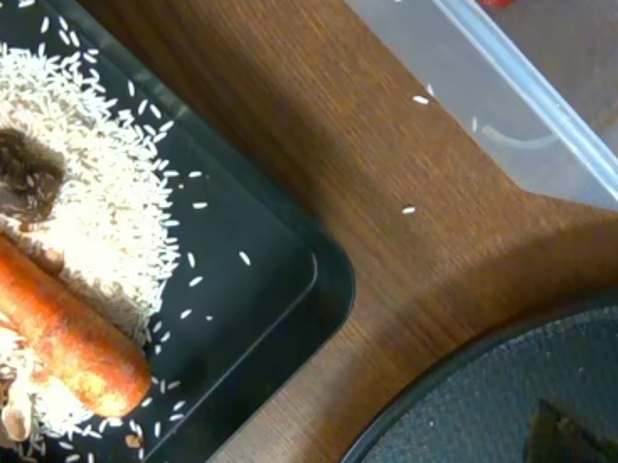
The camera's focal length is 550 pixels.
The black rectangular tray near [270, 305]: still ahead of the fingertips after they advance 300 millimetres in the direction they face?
no
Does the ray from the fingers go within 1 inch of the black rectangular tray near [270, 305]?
no
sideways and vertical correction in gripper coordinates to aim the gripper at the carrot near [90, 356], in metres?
left 0.071 metres, down 0.068 metres
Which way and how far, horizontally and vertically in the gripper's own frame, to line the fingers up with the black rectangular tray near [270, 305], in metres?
right 0.002 metres, down 0.067 metres
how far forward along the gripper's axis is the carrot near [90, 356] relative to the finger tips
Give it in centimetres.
10.7 centimetres
